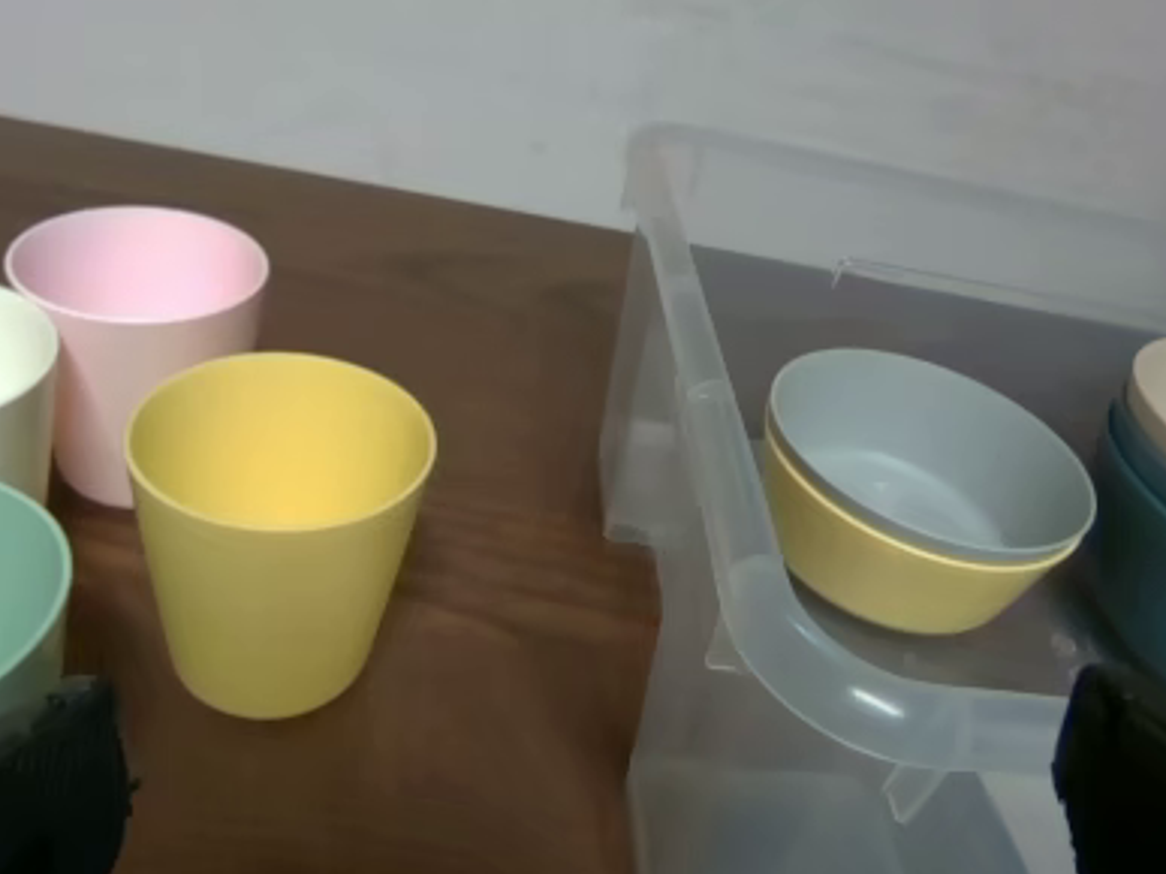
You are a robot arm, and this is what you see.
A gripper closing on the yellow cup near [281, 447] needs an opening of about 67 millimetres.
At full length, the yellow cup near [281, 447] measures close to 100 millimetres.
Along the camera's viewing axis, the yellow cup near [281, 447] is 292 millimetres out.
The straight-line distance between the yellow cup near [281, 447] and the yellow bowl near [890, 583] is 202 millimetres.
